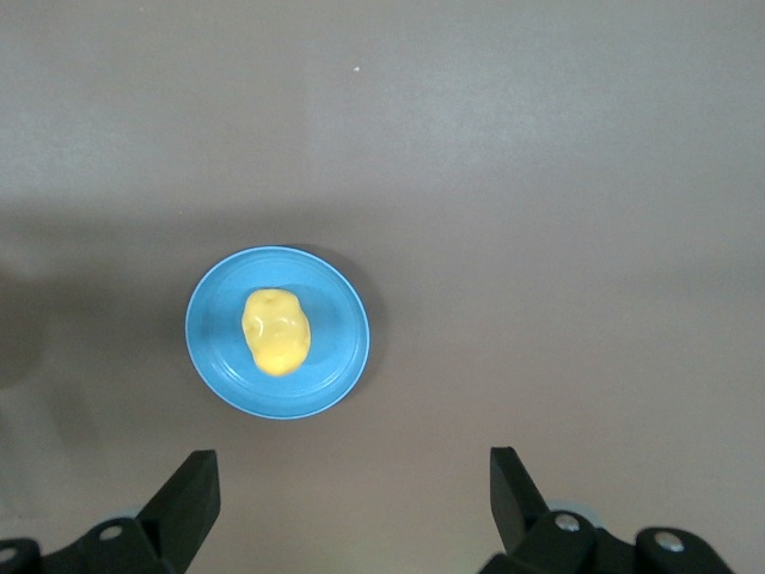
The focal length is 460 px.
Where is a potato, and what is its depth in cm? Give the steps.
Location: (277, 330)
Edge pixels: (259, 289), (294, 371)
Apparent span = √((294 − 259)² + (371 − 289)²) = 89 px
Physical span ≈ 9.1 cm
Depth = focal length × physical span / apparent span = 460 × 9.1 / 89 = 47.0 cm
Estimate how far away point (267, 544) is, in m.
0.60
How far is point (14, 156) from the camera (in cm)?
47.0
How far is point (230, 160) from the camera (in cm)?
47.0
